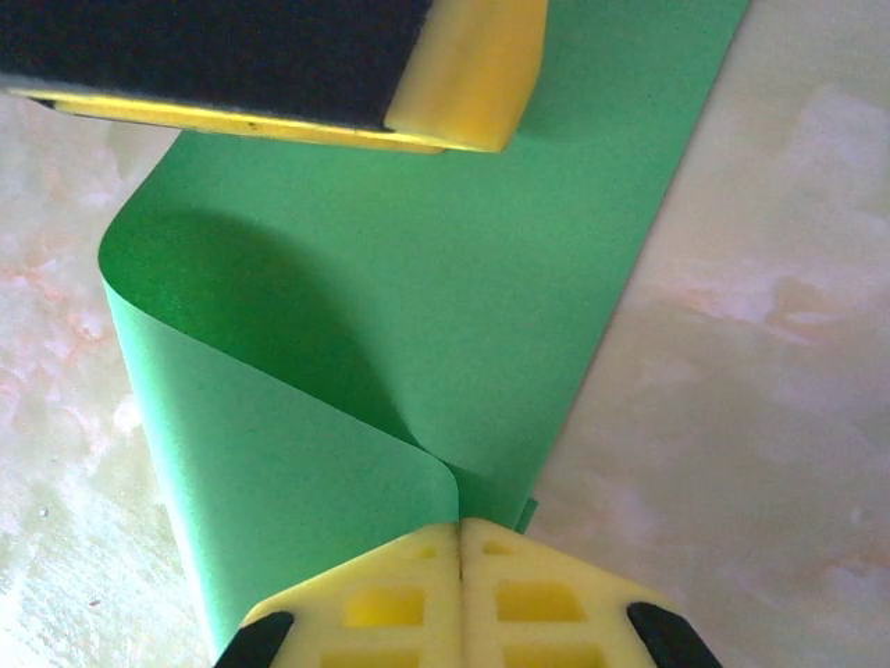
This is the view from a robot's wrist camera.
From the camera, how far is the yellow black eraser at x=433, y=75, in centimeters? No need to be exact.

approximately 5cm

